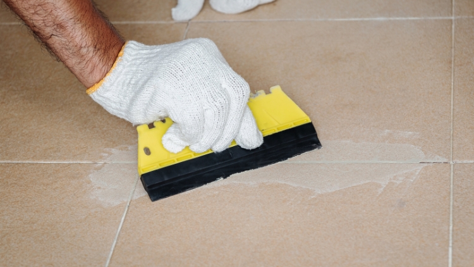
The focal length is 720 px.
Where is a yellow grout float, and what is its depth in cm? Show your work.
Location: (230, 161)
Endpoints: (139, 173), (311, 123)
Span in pixels = sqrt((311 - 139)^2 + (173 - 123)^2) = 179 px
True span ≈ 21.2 cm
Depth = focal length * true span / span in pixels = 720 * 21.2 / 179 = 85.3 cm
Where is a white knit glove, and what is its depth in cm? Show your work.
Location: (181, 94)
Endpoints: (111, 69), (260, 132)
Span in pixels = sqrt((260 - 111)^2 + (132 - 69)^2) = 162 px
True span ≈ 18.3 cm
Depth = focal length * true span / span in pixels = 720 * 18.3 / 162 = 81.3 cm
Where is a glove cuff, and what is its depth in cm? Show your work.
Location: (108, 73)
Endpoints: (89, 94), (127, 42)
Span in pixels = sqrt((127 - 89)^2 + (94 - 42)^2) = 64 px
True span ≈ 7.6 cm
Depth = focal length * true span / span in pixels = 720 * 7.6 / 64 = 85.5 cm
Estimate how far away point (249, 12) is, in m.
1.109
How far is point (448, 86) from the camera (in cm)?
91.8
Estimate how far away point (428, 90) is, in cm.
92.0
